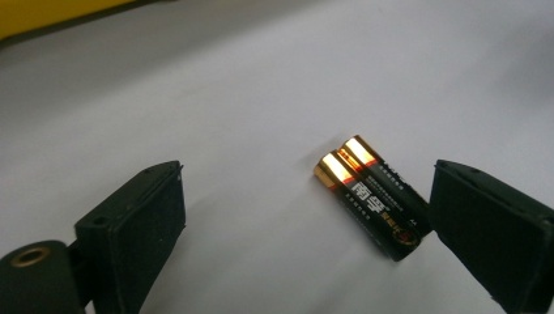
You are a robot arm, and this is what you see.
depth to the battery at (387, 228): 0.110 meters
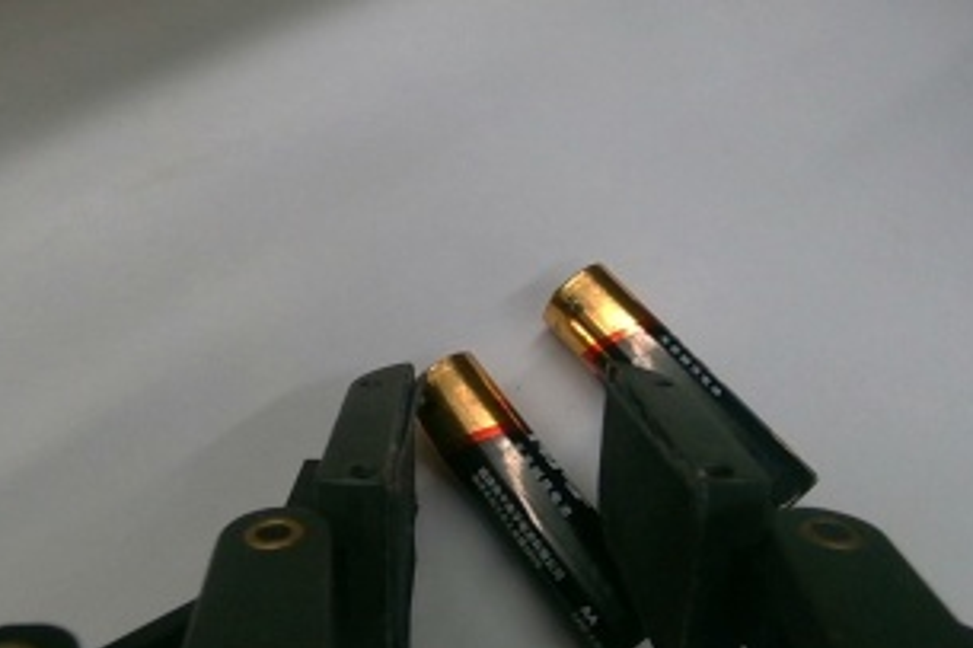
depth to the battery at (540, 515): 0.099 meters
